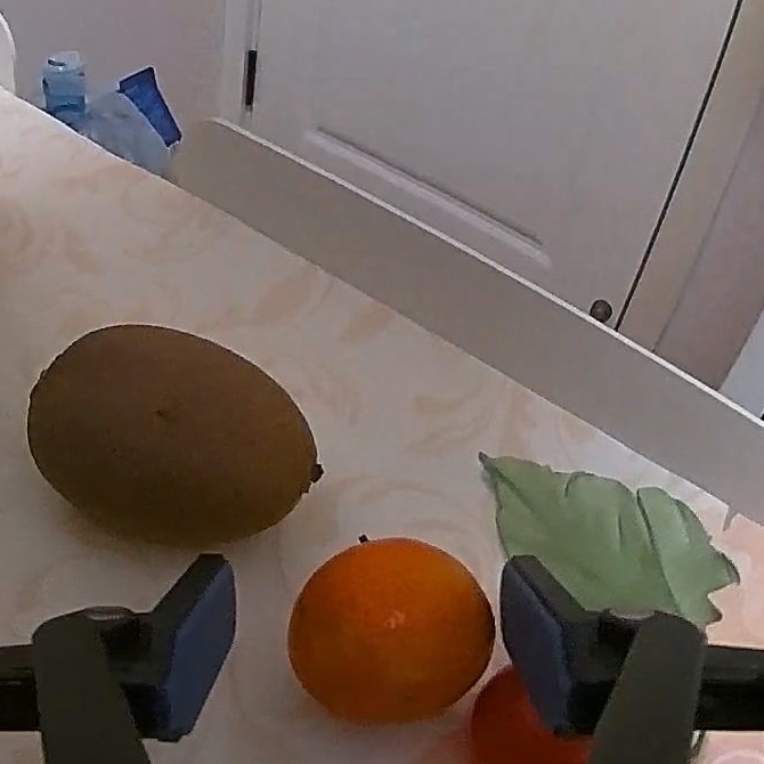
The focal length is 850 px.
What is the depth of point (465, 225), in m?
1.346
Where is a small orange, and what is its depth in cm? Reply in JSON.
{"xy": [391, 627], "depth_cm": 14.2}
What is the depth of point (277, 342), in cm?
23.9
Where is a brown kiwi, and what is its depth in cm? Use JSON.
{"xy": [169, 431], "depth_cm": 17.0}
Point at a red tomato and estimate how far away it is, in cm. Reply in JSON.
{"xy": [517, 739], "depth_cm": 14.7}
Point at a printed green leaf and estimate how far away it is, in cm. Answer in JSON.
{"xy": [602, 528], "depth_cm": 20.3}
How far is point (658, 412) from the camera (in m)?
0.204
